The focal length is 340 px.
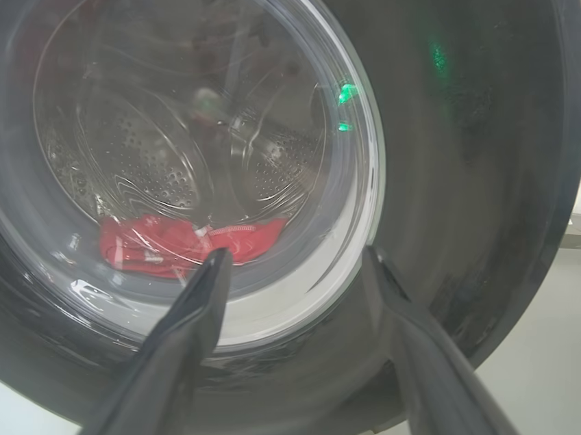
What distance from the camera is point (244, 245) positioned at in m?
0.368

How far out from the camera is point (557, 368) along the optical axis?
0.731 m

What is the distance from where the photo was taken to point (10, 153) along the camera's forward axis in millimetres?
275

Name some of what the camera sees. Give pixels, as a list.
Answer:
- drum [153,168]

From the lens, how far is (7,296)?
0.283 m

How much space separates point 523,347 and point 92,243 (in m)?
0.924

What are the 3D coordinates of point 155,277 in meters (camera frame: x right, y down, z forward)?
(-0.140, 0.063, 0.351)

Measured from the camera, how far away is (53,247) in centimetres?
31.4

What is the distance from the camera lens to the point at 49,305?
30.3 centimetres

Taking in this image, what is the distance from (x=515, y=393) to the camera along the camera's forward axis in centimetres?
65.9

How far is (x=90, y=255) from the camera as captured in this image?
335mm

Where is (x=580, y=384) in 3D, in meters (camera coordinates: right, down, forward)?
(0.630, 0.364, 0.694)
